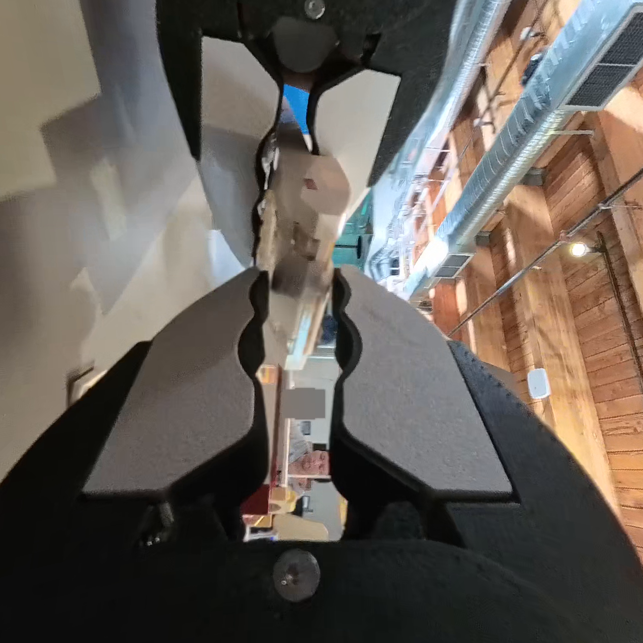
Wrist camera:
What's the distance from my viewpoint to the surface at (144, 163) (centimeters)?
17.3 centimeters
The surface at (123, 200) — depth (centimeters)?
15.4 centimeters
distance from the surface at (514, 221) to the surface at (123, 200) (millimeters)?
4520 millimeters
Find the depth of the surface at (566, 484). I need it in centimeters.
6.8 centimeters
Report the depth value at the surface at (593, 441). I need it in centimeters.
343.2 centimeters
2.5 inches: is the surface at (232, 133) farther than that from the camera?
yep
